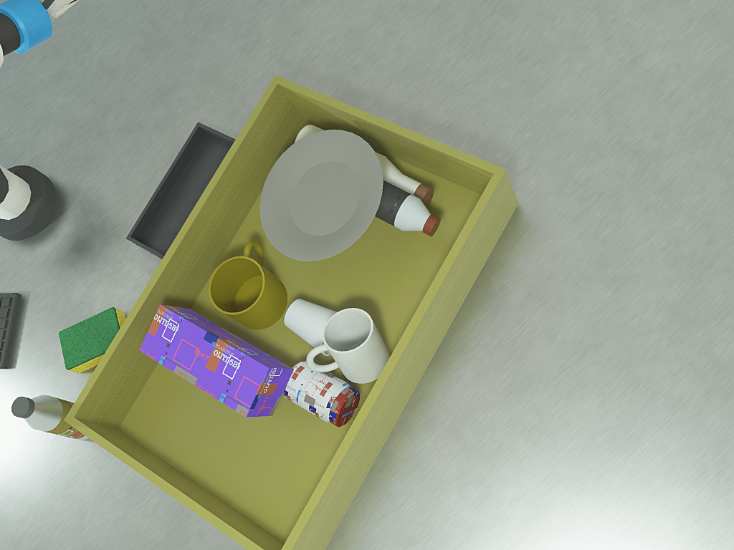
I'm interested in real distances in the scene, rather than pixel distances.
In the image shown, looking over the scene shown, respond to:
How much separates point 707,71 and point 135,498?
3.448 ft

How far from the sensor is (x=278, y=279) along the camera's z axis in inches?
53.82

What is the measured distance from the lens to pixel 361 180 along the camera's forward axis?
1275mm

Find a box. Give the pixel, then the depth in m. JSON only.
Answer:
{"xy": [216, 361], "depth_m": 1.225}

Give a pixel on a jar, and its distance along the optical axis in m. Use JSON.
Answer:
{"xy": [322, 394], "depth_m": 1.236}

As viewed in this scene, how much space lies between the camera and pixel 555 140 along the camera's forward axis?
4.329ft

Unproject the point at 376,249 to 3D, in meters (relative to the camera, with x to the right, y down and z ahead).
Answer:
(0.015, -0.038, 1.349)

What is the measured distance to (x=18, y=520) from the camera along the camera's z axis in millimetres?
1395

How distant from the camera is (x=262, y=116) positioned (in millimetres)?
1359

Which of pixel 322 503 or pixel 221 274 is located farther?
pixel 221 274

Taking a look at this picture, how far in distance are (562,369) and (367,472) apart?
1.002ft

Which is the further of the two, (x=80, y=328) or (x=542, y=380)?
(x=80, y=328)

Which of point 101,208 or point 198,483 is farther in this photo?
point 101,208

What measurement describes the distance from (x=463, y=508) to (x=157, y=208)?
70.5cm

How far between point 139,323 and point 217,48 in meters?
0.536

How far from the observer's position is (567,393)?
120.1 cm

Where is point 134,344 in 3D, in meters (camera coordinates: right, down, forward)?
(-0.347, 0.103, 1.330)

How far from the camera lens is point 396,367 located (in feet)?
3.833

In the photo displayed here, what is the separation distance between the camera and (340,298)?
1.342 metres
